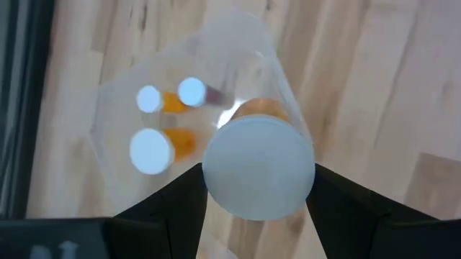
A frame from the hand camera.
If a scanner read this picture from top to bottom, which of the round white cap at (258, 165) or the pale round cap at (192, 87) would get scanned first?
the pale round cap
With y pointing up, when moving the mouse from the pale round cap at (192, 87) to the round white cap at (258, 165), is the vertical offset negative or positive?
negative
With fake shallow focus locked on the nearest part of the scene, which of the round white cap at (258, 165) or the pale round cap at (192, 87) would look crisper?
the round white cap
